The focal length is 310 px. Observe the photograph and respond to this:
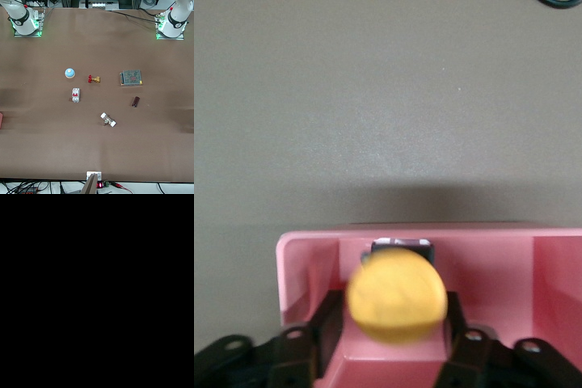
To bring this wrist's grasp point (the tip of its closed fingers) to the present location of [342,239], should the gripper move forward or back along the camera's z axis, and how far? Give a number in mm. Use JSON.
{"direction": "forward", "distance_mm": 41}

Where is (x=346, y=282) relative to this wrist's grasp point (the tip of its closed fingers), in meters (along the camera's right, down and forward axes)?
(-0.030, -0.003, 0.043)

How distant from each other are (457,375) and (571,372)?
0.036m

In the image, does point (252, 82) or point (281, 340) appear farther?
point (252, 82)

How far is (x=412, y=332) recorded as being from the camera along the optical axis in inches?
5.07

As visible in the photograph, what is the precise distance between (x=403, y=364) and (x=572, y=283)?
0.399ft

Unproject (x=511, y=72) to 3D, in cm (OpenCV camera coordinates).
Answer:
(7.8, -7.7, 19.2)

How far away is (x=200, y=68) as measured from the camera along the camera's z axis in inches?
8.35

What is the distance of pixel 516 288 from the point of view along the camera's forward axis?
0.197 metres

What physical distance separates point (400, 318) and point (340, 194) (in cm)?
10.1

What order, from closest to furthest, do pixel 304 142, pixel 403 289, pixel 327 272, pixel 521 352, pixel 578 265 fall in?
pixel 521 352 → pixel 403 289 → pixel 578 265 → pixel 327 272 → pixel 304 142

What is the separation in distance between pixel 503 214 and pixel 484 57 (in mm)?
101

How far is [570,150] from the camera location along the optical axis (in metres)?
0.190

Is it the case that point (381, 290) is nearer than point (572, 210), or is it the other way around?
point (381, 290)

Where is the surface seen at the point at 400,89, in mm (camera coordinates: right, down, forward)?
(8, -66, 200)

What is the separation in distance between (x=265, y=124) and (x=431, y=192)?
11.6cm

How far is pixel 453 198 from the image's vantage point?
0.200m

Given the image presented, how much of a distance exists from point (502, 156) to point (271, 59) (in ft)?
0.526

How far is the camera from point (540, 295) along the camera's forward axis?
18.7 cm

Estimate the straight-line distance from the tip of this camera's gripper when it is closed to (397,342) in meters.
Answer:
0.034

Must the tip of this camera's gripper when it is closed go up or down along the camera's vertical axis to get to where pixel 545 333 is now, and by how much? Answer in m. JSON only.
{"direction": "down", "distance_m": 0.025}

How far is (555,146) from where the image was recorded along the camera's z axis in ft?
0.627

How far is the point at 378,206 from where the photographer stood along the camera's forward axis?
0.205 m

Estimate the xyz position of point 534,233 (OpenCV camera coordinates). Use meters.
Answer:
(0.069, 0.018, 0.141)

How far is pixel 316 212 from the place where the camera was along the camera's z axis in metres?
0.210

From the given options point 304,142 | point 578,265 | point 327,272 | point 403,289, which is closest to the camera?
point 403,289

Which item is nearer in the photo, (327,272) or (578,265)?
(578,265)
